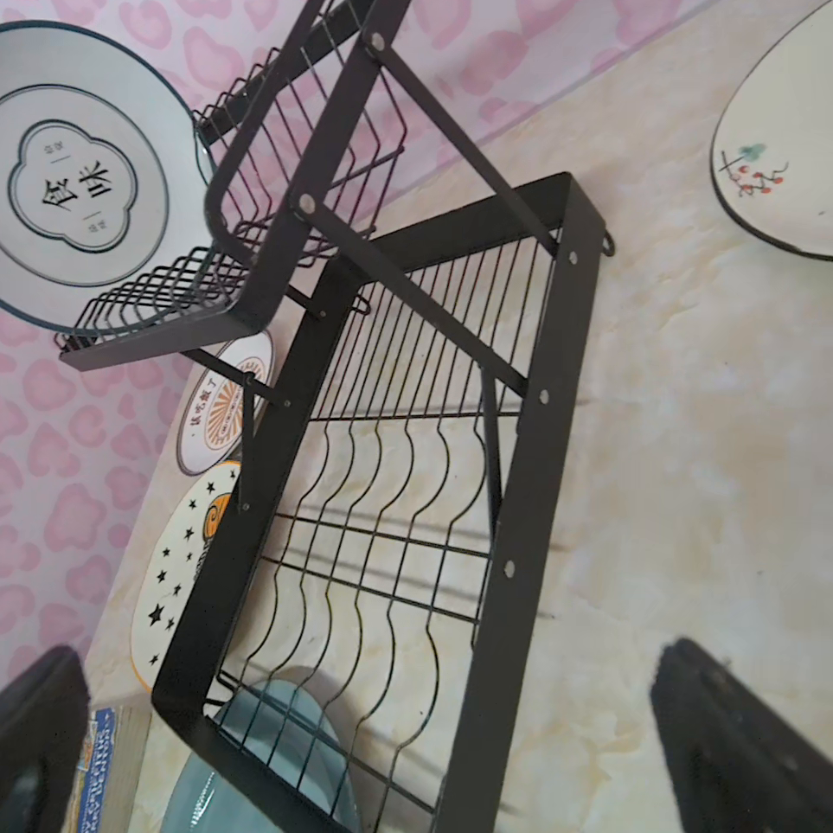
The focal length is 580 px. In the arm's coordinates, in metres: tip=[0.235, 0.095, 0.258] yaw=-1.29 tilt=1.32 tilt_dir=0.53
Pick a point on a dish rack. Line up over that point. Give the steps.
Dish rack: at (377, 557)
Going straight down, the gripper lands at: (806, 816)
Error right in the image ≈ -0.222 m
Error up in the image ≈ 0.170 m
Image right, in the arm's axes = (cos(yaw), sin(yaw)) = (cos(-1.29), sin(-1.29)) = (0.277, -0.961)
Image up, in the arm's axes = (-sin(yaw), cos(yaw)) = (0.961, 0.277)
Move = error right × image right + error up × image up = -0.222 × (0.277, -0.961) + 0.170 × (0.961, 0.277) = (0.102, 0.260) m
Goal = tip + move = (0.235, 0.095) + (0.102, 0.260) = (0.337, 0.355) m
Length of the move = √(0.102² + 0.260²) = 0.279 m
Already lined up (within 0.02 m)? 0.279 ≥ 0.02, so no
